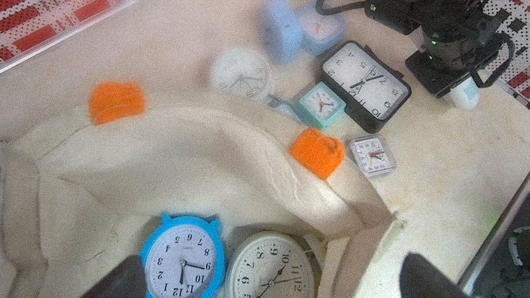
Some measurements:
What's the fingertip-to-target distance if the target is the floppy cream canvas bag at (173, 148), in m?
0.202 meters
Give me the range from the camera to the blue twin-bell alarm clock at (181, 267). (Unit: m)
0.345 meters
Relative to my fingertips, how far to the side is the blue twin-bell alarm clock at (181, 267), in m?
Left by 0.114 meters
